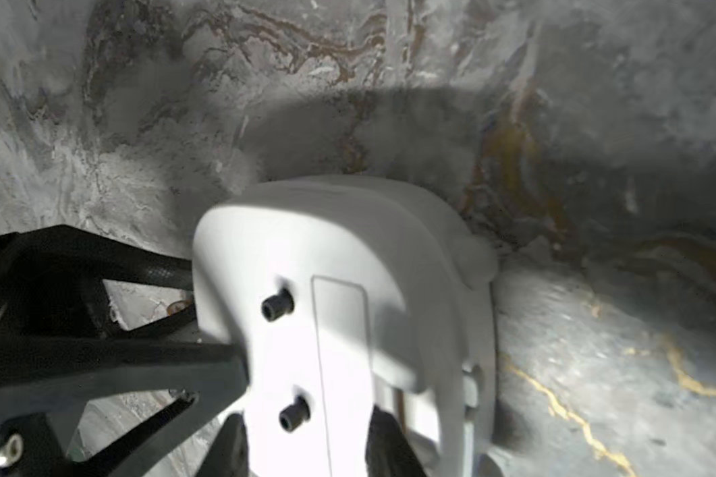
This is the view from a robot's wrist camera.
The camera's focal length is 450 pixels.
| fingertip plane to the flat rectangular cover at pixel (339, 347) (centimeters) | 2 |
